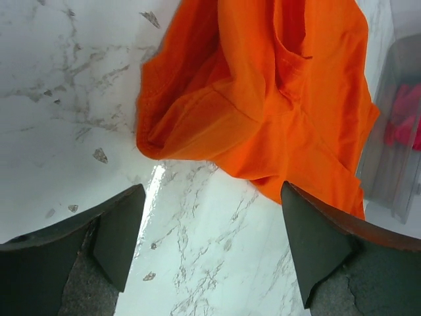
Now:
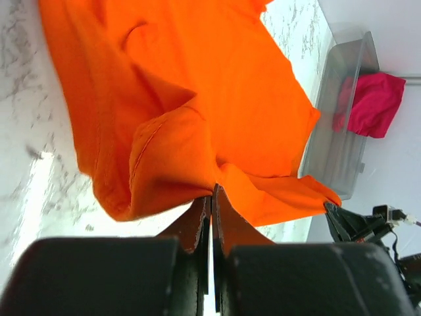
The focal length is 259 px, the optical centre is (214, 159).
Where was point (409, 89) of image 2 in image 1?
out of view
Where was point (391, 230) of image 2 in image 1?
out of view
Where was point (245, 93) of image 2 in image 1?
[314, 51]
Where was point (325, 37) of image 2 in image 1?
[387, 28]
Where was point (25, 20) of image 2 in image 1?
out of view
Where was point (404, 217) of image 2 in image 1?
out of view
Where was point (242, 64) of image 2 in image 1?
[315, 11]
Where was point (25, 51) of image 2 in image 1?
out of view
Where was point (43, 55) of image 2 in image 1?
out of view
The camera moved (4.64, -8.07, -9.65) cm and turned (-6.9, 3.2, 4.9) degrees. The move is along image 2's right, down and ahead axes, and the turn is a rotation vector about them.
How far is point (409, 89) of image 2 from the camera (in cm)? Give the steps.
Same point in image 1: out of view, so can't triangulate
Estimated depth: about 79.4 cm
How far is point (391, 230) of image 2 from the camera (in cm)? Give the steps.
Same point in image 1: out of view, so can't triangulate
Estimated depth: about 49.8 cm
